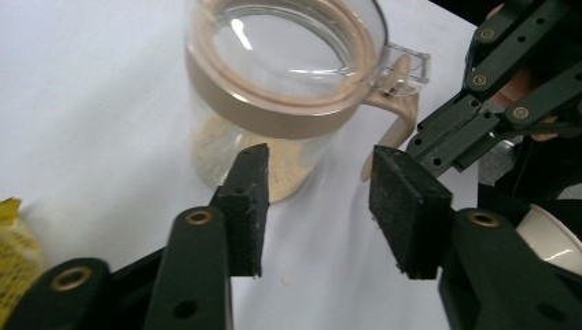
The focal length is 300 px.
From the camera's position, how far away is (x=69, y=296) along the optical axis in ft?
0.170

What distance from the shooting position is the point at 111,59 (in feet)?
0.672

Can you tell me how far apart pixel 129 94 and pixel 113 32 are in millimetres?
58

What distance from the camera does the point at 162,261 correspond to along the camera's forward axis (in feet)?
0.192

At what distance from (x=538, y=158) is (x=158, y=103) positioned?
1.414ft

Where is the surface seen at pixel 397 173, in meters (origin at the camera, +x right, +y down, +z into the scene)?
(0.030, 0.002, 0.085)

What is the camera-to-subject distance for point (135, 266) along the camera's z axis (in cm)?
6.9

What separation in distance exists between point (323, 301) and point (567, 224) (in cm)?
26.4

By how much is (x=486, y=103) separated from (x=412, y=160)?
0.060 metres

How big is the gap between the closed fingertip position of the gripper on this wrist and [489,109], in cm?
7.8

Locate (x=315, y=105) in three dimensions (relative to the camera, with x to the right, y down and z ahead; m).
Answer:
(0.009, -0.022, 0.108)

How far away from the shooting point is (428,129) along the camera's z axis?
0.129m

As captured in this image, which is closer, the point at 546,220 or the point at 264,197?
the point at 264,197

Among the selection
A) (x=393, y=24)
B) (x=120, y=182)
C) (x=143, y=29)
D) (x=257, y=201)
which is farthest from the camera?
(x=393, y=24)

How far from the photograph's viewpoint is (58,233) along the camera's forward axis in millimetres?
150

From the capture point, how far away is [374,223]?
0.658 ft

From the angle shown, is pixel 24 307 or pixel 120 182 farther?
pixel 120 182

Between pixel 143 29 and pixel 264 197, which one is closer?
pixel 264 197

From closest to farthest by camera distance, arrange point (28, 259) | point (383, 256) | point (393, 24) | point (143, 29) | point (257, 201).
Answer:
point (257, 201) < point (28, 259) < point (383, 256) < point (143, 29) < point (393, 24)

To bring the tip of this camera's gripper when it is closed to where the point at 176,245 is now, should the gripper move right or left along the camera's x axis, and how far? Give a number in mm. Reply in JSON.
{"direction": "left", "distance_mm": 34}

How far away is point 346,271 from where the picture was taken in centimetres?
18.1

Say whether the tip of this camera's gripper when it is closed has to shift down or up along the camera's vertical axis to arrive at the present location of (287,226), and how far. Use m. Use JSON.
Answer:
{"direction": "down", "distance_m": 0.030}

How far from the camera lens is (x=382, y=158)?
3.79 inches

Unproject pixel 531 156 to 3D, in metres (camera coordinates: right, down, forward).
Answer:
(0.304, -0.012, 0.372)

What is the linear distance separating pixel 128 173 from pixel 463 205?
9.30 inches

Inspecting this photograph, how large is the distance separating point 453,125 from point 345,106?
49 mm

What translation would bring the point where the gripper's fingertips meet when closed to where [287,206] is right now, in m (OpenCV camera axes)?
(-0.012, 0.019, 0.076)
